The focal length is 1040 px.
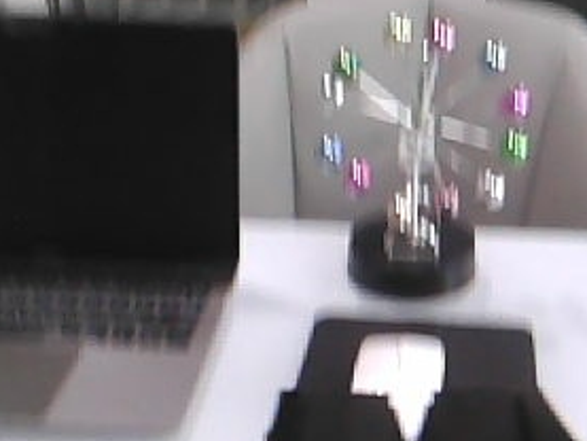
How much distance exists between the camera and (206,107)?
807mm

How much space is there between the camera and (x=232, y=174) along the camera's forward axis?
0.823m

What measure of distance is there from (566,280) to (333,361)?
0.221 metres

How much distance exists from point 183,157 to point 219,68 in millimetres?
77

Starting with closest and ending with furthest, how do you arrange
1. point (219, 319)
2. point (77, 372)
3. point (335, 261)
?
point (77, 372) < point (219, 319) < point (335, 261)

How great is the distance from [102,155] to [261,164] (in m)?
0.248

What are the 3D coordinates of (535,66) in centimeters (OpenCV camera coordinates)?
(24.1, -15.3, 102.1)

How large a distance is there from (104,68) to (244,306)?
21.0 cm

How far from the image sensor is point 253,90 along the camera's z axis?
1037 millimetres

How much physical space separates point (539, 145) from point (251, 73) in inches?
11.66

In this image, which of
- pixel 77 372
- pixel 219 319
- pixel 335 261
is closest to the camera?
pixel 77 372

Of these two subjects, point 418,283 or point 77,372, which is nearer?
point 77,372

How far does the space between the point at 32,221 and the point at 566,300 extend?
42.8 centimetres

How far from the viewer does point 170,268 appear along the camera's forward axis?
846 millimetres

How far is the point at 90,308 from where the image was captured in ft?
2.610

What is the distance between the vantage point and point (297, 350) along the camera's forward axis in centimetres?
75.6

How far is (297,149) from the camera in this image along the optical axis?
1.088 meters

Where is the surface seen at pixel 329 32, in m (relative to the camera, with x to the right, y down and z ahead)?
(0.037, -0.194, 1.074)

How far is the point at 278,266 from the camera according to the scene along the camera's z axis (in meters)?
0.866

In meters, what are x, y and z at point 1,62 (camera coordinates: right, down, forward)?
(-0.221, -0.121, 0.819)

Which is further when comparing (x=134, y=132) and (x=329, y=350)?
(x=134, y=132)

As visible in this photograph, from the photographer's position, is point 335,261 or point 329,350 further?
point 335,261

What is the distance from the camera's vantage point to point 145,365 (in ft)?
2.391
